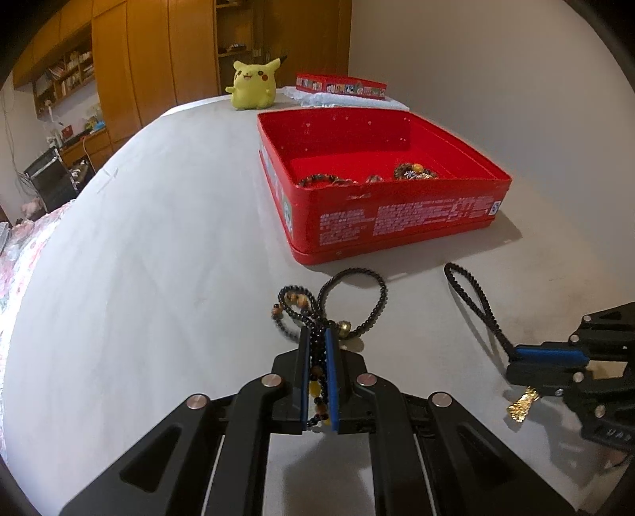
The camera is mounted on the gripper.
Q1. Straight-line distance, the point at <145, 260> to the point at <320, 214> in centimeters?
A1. Going straight from the point at <145, 260> to the point at <320, 214> covers 16.7 cm.

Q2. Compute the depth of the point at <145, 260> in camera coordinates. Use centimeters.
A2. The point at <145, 260> appears at a camera distance of 18.5 cm.

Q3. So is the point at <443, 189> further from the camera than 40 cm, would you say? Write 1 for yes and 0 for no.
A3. 0

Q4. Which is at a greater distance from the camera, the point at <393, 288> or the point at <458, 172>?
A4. Between the point at <458, 172> and the point at <393, 288>, the one that lies farther from the camera is the point at <458, 172>.

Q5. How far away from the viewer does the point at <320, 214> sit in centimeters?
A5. The picture puts the point at <320, 214> at a depth of 15.5 cm.

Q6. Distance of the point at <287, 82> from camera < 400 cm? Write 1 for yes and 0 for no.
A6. 1

